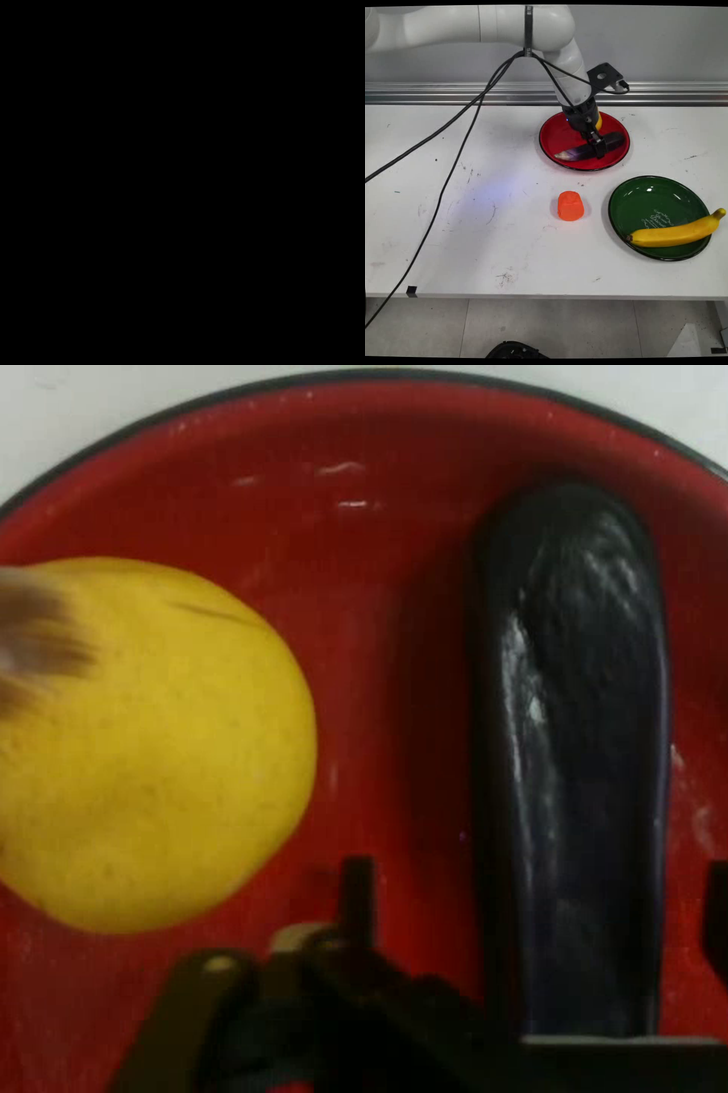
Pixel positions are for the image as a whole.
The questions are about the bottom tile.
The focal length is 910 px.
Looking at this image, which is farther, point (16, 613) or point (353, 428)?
point (353, 428)

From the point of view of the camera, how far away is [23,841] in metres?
0.158

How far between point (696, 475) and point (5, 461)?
0.161m

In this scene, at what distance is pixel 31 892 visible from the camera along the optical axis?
6.71 inches

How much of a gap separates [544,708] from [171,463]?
0.308 feet

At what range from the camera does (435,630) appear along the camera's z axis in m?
0.220

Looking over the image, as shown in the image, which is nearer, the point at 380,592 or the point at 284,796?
the point at 284,796

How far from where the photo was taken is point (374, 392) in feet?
0.624

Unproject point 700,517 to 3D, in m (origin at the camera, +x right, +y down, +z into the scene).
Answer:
(0.070, -0.044, 0.191)

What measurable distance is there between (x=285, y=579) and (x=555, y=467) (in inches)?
2.62

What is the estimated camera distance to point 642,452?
0.188 m

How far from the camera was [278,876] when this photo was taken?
0.219m

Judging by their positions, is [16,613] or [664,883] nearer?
[16,613]

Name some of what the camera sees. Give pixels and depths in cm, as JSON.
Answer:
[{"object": "yellow pear-shaped fruit", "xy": [115, 746], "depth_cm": 15.4}]

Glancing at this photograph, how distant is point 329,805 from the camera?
0.219m

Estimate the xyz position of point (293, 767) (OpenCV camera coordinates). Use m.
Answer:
(-0.014, 0.008, 0.178)

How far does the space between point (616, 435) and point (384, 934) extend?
0.402 feet

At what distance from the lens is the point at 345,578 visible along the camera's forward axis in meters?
0.217
